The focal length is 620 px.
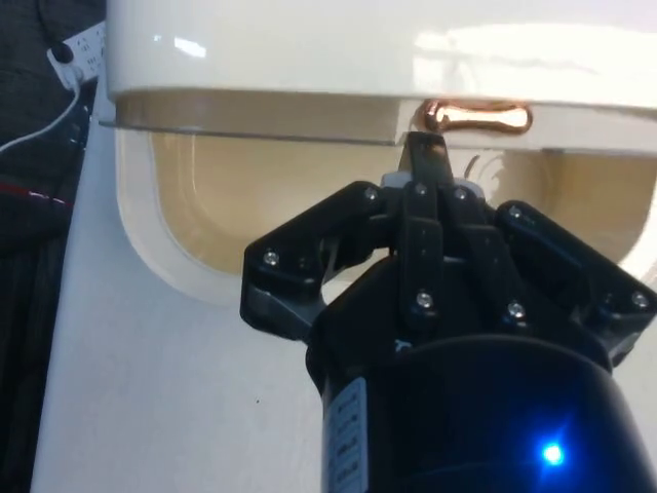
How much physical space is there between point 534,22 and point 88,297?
0.42 meters

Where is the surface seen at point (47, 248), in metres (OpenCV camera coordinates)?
(-0.545, -0.018, 1.215)

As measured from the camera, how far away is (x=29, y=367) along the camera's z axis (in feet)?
4.11

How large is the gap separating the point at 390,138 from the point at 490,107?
0.04 metres

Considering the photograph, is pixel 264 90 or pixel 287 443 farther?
pixel 287 443

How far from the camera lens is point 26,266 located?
1215mm

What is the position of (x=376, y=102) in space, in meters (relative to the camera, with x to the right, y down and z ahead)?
(0.018, -0.061, 0.244)

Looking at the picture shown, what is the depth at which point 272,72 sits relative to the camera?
0.24m

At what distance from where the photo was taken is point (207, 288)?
1.252ft

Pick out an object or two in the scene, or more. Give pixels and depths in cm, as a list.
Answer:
- copper handle (477, 116): 24.4 cm

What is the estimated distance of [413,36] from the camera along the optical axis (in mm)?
239

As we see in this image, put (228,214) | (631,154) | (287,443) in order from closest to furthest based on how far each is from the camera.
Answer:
1. (631,154)
2. (228,214)
3. (287,443)

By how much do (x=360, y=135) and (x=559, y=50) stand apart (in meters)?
0.08

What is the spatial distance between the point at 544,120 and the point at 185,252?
8.68 inches

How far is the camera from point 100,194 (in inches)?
20.10

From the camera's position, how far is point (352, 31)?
238mm

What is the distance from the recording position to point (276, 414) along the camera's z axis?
555mm

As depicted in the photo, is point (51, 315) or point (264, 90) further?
point (51, 315)
